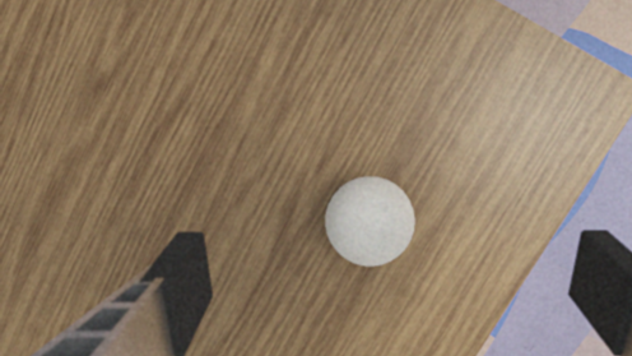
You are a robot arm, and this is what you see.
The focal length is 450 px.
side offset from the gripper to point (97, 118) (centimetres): 15 left
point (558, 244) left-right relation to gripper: right
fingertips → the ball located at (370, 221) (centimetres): 8
